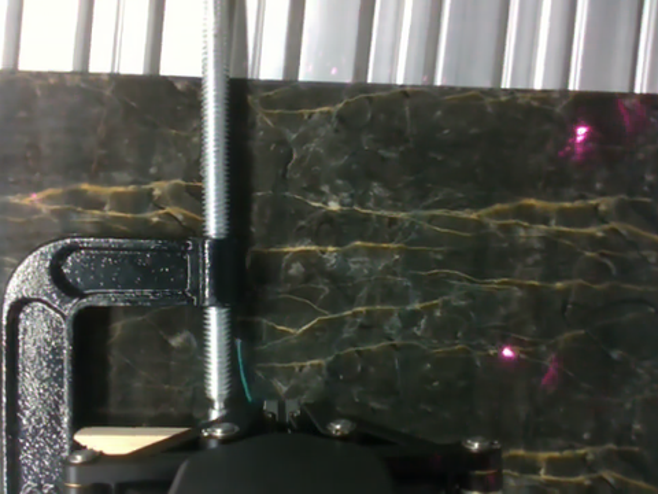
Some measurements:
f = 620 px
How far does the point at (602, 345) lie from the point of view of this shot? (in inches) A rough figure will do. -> The point at (602, 345) is at a depth of 15in.
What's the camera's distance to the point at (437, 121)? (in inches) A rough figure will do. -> From the viewpoint of this photo, the point at (437, 121) is 14in away.
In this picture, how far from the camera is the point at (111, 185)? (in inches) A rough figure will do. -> Looking through the camera, the point at (111, 185) is about 14in away.
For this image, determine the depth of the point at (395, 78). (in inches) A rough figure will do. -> The distance from the camera to the point at (395, 78) is 14in.
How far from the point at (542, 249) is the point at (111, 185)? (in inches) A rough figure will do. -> The real-world distance between the point at (111, 185) and the point at (542, 249) is approximately 10in.
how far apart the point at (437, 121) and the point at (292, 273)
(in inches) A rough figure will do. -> Straight-line distance, the point at (437, 121) to the point at (292, 273): 5in.
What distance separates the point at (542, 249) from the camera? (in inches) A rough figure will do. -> The z-distance from the camera to the point at (542, 249) is 15in.
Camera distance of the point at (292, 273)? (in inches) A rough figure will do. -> From the lens, the point at (292, 273) is about 14in away.
